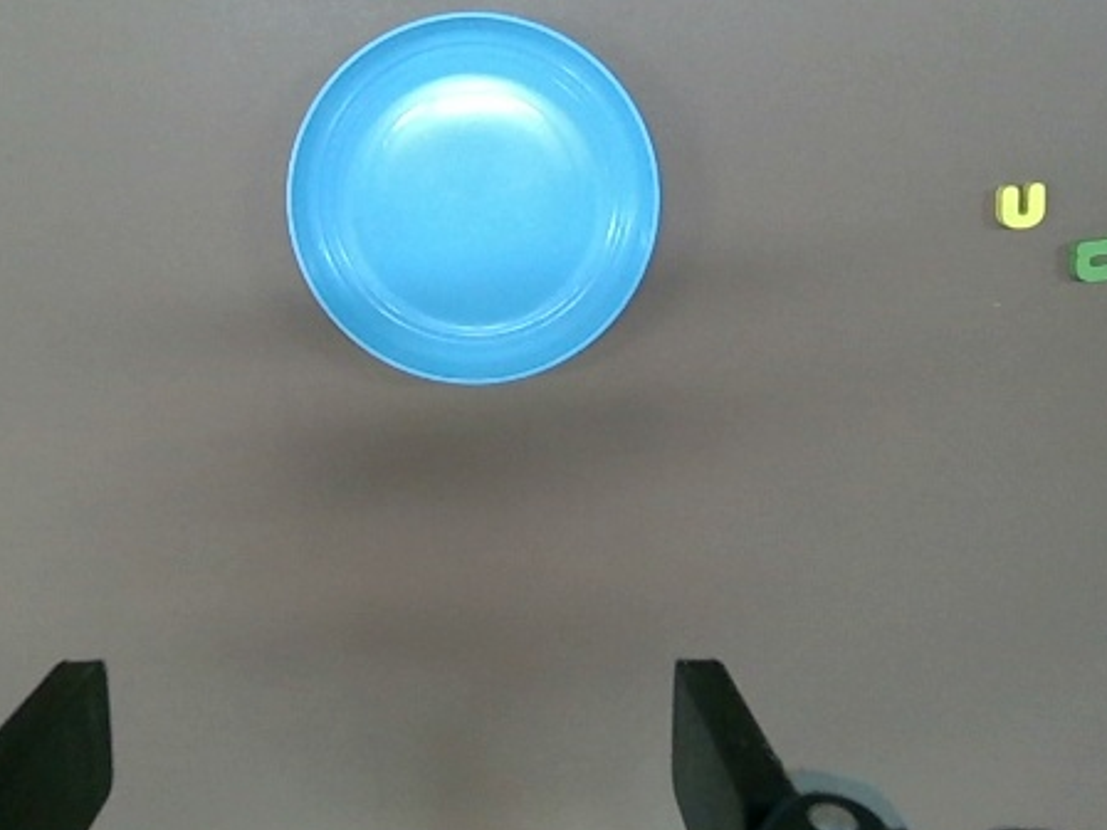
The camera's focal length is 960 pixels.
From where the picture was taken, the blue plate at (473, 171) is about 52.2 cm away.
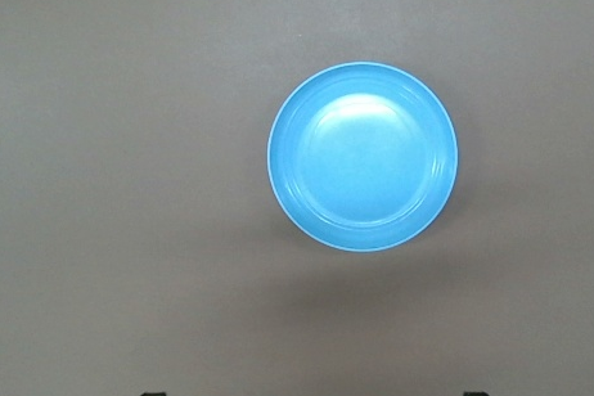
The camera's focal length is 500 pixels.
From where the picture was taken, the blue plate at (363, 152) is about 53.4 cm away.
